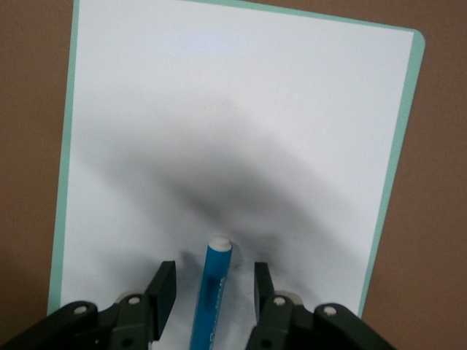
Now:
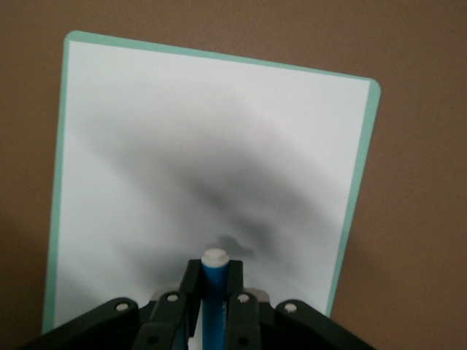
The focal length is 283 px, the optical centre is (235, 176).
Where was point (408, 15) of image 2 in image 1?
out of view
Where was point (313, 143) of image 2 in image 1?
[350, 103]
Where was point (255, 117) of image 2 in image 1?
[287, 74]
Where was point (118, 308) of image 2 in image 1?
on the gripper
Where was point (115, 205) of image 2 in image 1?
[130, 174]
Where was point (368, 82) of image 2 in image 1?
[411, 35]
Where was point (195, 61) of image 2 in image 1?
[221, 11]
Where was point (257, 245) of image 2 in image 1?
[287, 217]
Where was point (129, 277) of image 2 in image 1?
[144, 255]
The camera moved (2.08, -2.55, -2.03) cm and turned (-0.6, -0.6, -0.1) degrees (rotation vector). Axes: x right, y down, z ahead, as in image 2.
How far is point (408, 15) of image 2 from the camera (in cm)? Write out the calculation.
Match in image 1: out of view, so can't triangulate
Depth: about 18.9 cm
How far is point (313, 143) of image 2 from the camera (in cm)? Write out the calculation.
Match in image 1: (350, 103)
Lens distortion: small
With the camera's turn undone = (350, 103) rotated by (0.6, 0.6, 0.1) degrees = (354, 100)
Parallax in y = 100 - 143 = -43 px
Pixels from centre = 100 - 176 = -76 px
Depth = (focal length * move down - pixels from centre * move ahead) / parallax = (283 * (-2.55) - (-76) * (-2.03)) / (-43) = (-721.65 - 154.28) / (-43) = -875.93 / (-43) = 20.4 cm
